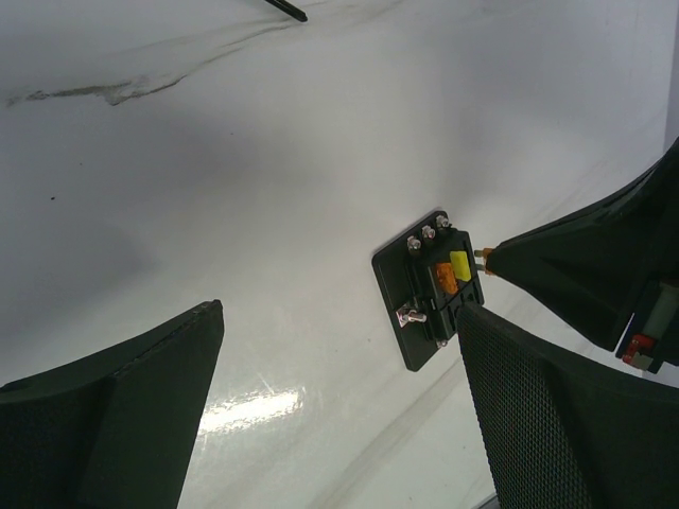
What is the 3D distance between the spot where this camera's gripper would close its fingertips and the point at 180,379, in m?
0.055

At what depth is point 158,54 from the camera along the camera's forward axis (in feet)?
0.524

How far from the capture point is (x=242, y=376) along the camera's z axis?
19.5 centimetres

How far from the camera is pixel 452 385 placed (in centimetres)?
30.4

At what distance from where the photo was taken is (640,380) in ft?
0.248

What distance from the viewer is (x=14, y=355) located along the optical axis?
0.140 meters

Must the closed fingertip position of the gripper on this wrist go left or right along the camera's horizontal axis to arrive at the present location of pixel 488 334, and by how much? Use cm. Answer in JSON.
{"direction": "right", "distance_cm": 4.9}

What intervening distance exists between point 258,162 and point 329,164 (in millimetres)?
41

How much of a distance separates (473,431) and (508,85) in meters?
0.272

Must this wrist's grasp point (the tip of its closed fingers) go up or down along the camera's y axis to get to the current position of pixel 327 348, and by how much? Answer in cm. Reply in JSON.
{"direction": "down", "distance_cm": 3.2}

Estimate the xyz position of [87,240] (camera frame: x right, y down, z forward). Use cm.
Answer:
(-9.2, -0.6, 15.0)

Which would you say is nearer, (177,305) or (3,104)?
(3,104)

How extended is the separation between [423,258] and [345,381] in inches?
3.37

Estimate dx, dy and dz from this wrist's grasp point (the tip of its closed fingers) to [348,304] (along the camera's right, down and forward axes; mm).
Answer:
(11, 9, 83)

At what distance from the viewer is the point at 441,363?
294 millimetres

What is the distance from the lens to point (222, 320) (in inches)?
6.00

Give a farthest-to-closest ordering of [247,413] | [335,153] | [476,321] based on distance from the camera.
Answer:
[335,153]
[247,413]
[476,321]

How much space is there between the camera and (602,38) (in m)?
0.425

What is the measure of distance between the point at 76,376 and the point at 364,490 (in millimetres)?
223

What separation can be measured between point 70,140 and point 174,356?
0.300ft

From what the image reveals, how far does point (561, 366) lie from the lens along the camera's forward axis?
8.6 centimetres

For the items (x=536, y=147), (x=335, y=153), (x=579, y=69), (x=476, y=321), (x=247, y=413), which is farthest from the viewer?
(x=579, y=69)

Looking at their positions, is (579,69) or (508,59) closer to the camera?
(508,59)

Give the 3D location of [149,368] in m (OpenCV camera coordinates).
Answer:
(-0.044, 0.026, 0.095)

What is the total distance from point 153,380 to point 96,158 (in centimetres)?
9.5

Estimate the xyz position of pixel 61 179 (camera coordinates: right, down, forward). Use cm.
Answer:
(-9.8, -2.7, 14.4)

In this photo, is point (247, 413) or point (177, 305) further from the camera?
point (247, 413)
